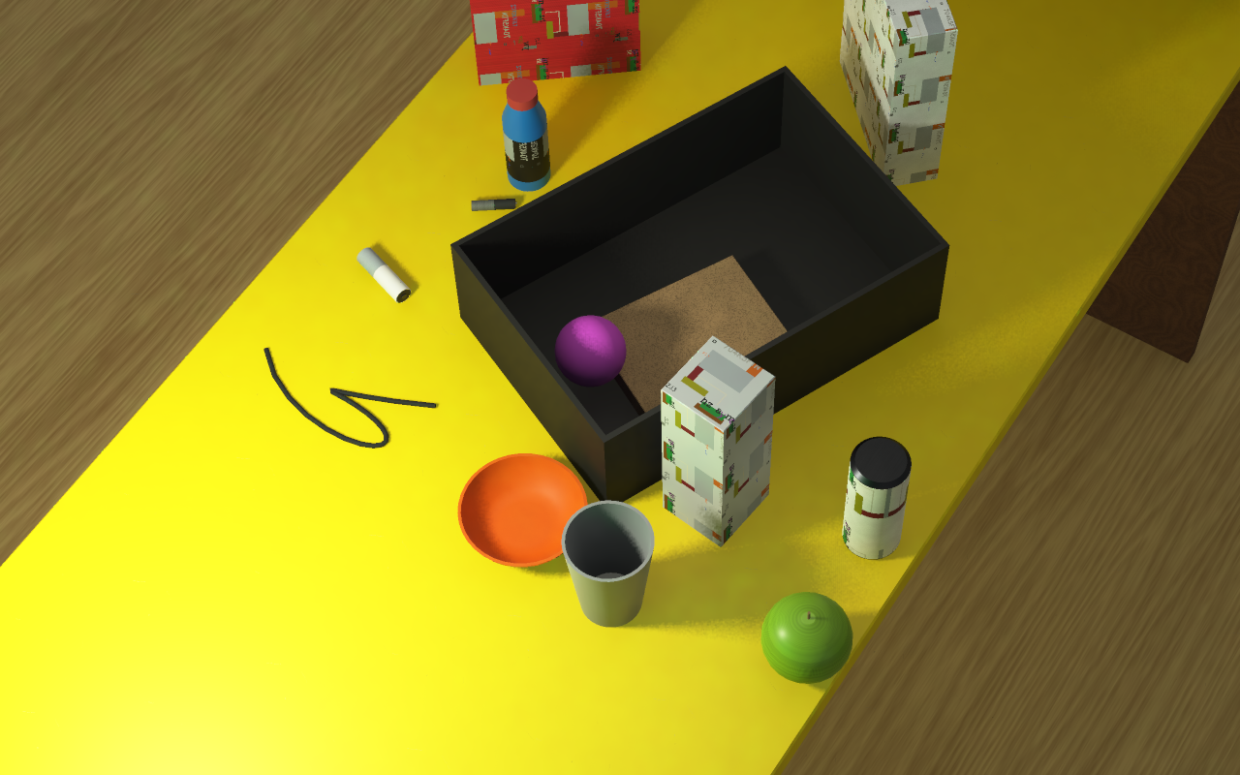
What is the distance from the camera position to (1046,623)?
9.781 ft

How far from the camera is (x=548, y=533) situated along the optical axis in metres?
2.238

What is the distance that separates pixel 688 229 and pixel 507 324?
269 millimetres

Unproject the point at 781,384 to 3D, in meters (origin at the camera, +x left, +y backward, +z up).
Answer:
(-0.149, -2.269, 0.003)

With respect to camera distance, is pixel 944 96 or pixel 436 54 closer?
pixel 944 96

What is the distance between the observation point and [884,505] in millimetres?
2133

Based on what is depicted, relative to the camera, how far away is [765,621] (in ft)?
6.988

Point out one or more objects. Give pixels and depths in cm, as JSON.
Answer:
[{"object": "cup", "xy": [608, 554], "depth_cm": 219.2}, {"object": "battery", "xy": [384, 275], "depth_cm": 238.1}]

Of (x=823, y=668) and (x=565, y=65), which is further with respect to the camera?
(x=565, y=65)

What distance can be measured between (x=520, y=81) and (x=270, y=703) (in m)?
0.643

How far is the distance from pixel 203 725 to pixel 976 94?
3.305 feet

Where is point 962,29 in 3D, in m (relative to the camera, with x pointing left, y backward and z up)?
(-0.356, -2.556, 0.372)

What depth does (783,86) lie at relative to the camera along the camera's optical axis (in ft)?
7.855

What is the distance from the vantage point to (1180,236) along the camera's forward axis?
117.99 inches

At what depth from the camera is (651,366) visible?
2305 mm

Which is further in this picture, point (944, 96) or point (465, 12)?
point (465, 12)

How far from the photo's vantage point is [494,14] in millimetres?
2439

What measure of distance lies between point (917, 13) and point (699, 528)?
20.40 inches
